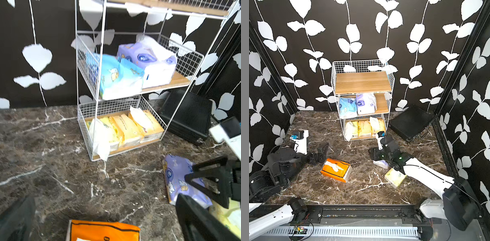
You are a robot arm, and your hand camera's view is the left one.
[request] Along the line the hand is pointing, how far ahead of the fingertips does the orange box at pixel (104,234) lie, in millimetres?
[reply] 92 mm
